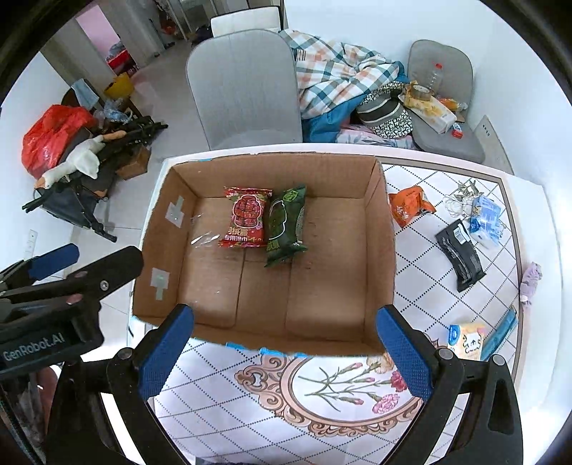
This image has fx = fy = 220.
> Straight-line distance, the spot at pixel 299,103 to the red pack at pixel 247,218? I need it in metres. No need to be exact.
Around 0.56 m
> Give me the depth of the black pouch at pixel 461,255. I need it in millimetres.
Around 302 mm
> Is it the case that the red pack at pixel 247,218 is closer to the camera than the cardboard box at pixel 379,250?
No
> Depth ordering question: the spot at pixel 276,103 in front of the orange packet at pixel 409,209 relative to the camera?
No
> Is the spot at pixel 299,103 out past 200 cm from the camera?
No
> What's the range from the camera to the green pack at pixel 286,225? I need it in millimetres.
Around 315 mm
